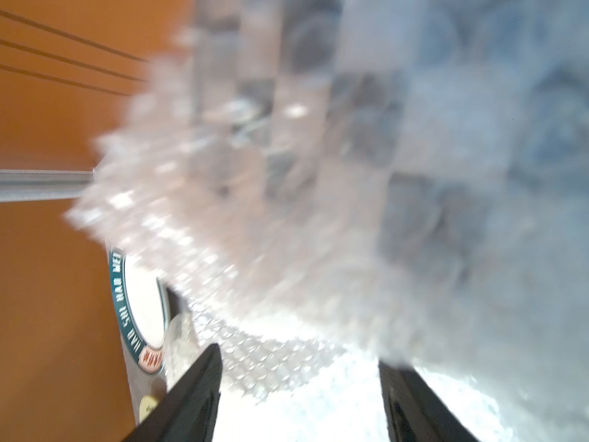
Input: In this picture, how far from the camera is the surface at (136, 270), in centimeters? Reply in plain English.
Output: The camera is separated from the surface at (136, 270) by 39.4cm.
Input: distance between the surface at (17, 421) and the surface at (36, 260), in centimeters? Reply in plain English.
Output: The surface at (17, 421) and the surface at (36, 260) sit about 25.8cm from each other.
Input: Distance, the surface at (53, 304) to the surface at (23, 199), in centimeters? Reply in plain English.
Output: In the real scene, the surface at (53, 304) and the surface at (23, 199) are separated by 19.9cm, point to point.
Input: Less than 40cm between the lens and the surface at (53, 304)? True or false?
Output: False.
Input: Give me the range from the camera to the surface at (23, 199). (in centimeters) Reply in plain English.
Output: The estimated depth of the surface at (23, 199) from the camera is 49.2cm.
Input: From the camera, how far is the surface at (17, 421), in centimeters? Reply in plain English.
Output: The camera is separated from the surface at (17, 421) by 44.4cm.
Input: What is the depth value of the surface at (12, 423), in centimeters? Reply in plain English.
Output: The camera depth at the surface at (12, 423) is 44.0cm.
